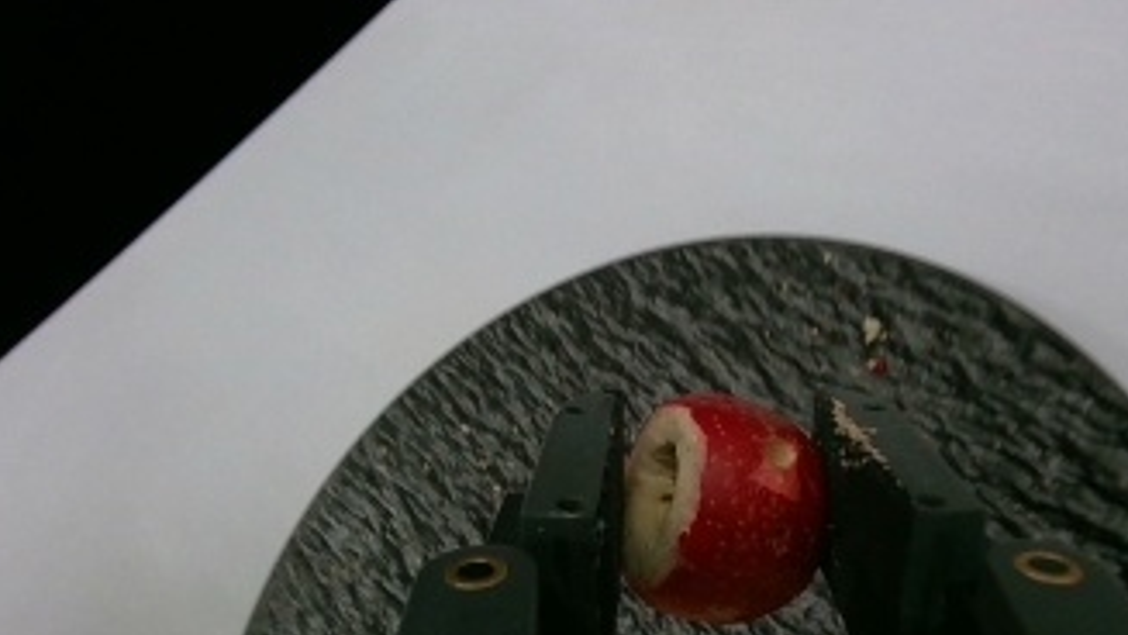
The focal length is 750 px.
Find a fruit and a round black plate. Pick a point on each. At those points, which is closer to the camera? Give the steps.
Fruit: pixel (726, 498), depth ≈ 9.2 cm
Round black plate: pixel (733, 315), depth ≈ 19.0 cm
Comparison: 9.2 < 19.0
Answer: fruit
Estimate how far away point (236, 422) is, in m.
0.285
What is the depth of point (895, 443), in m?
0.086
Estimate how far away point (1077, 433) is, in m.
0.136
